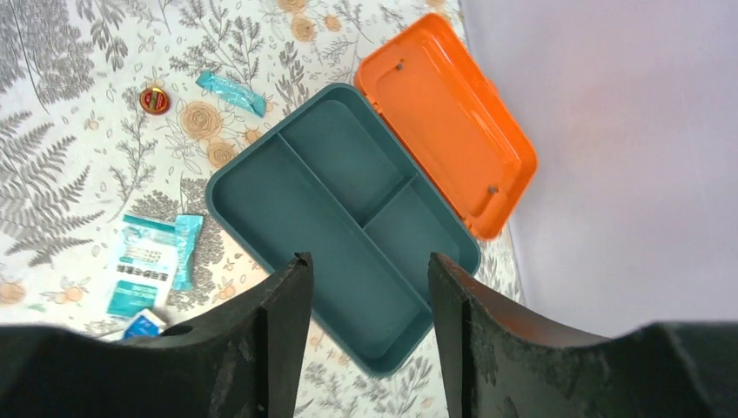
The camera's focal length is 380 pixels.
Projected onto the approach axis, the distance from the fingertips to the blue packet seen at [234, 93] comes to 26.9 cm.
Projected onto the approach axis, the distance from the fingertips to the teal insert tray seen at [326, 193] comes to 12.9 cm.
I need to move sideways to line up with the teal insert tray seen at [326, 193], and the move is 3.7 cm left.
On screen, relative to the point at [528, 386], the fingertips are higher.
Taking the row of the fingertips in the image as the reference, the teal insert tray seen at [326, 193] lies above it.
